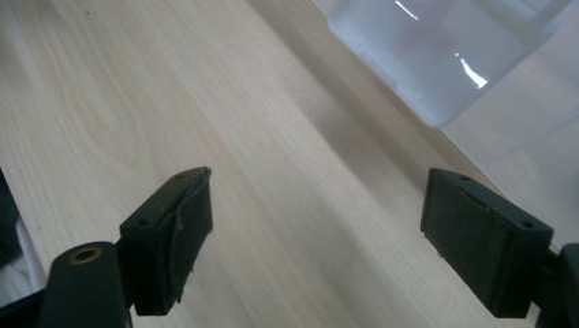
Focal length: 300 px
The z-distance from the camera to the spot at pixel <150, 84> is 18 centimetres.
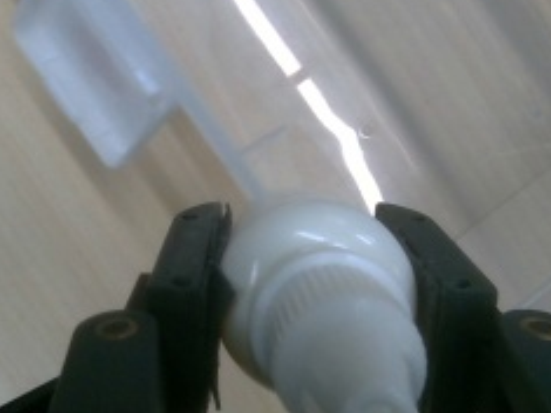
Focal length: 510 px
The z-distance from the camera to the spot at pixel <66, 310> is 24 centimetres.
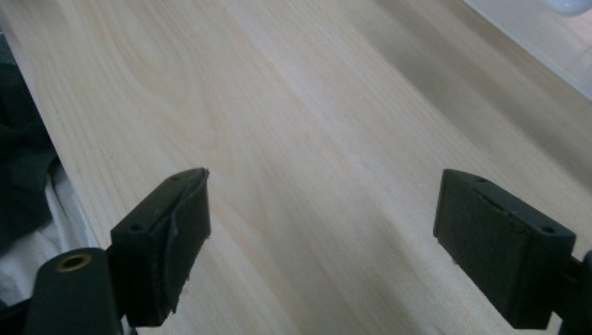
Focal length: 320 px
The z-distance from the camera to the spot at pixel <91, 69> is 16 centimetres.
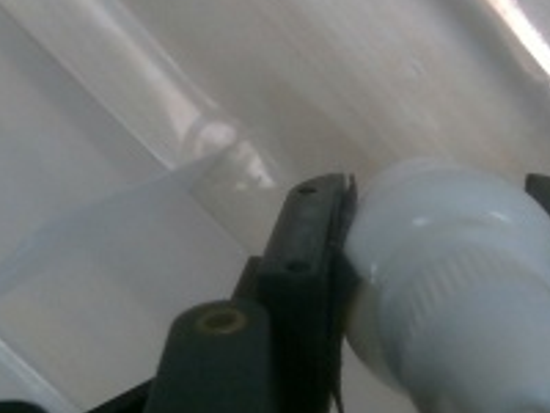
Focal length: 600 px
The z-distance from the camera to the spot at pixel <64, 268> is 19 centimetres.
